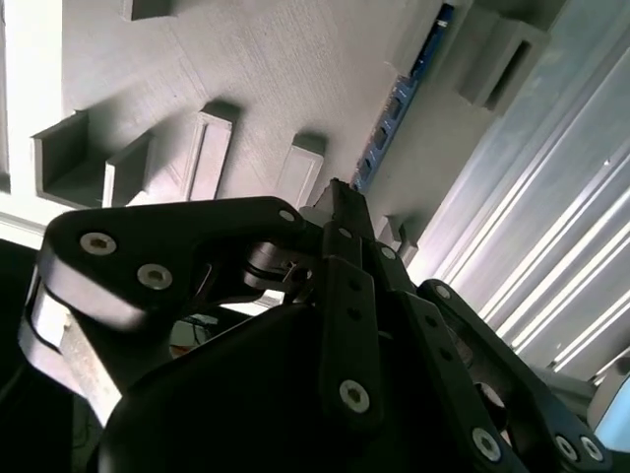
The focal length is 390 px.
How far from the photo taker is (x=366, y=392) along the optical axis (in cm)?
6.9

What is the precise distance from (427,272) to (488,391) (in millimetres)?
153

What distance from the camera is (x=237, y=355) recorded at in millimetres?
72

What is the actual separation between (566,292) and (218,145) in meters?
0.240

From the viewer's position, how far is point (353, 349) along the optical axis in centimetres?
7.7

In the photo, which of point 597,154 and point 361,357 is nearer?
point 361,357

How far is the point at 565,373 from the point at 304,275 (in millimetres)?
287

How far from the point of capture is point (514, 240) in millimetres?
237

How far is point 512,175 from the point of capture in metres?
0.214

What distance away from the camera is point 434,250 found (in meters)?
0.243

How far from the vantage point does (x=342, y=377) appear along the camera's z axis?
0.069 meters

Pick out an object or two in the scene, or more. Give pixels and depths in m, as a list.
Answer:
- holder plate [267, 69]: 0.184 m

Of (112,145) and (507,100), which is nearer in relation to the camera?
(507,100)

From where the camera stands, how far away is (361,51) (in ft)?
0.586

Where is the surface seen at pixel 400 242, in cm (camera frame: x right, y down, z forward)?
(4.6, 0.5, 20.8)

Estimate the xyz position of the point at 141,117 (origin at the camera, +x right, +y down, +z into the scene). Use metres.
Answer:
(-0.089, -0.059, 0.199)

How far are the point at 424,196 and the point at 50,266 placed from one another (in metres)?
0.186

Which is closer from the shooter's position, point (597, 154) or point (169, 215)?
point (169, 215)
